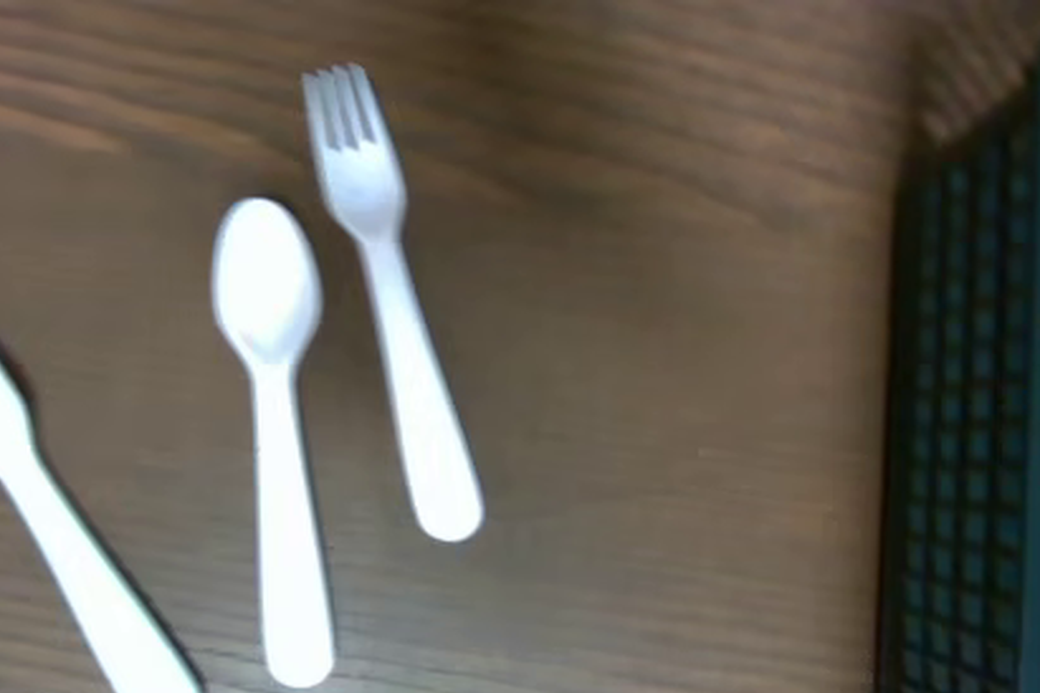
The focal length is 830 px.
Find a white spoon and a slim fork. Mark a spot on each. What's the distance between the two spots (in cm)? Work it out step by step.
White spoon: pixel (266, 279), depth ≈ 27.0 cm
Slim fork: pixel (358, 163), depth ≈ 27.7 cm
Offset in the image plane ≈ 5.0 cm
Depth offset = 27.7 − 27.0 = 0.7 cm
Total distance = √(offset in the image plane² + depth offset²) = √(5.0² + 0.7²) = 5.0 cm
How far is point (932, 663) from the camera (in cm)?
25.5
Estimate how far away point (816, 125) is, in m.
0.29
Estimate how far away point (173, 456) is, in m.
0.28
